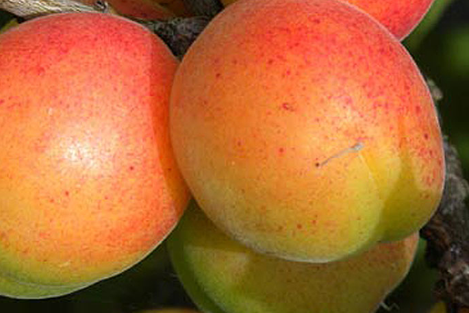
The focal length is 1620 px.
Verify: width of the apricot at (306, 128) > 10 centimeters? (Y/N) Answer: N
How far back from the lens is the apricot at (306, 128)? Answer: Approximately 266 millimeters.
